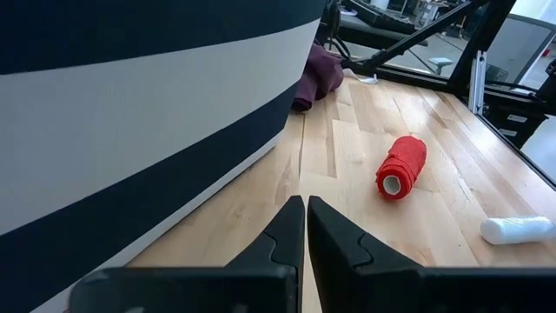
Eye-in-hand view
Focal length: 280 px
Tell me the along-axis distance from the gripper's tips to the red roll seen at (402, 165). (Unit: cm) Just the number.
18.9
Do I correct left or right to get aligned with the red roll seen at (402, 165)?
right
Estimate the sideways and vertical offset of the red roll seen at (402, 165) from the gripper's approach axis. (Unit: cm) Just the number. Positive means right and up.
12.3, -5.6
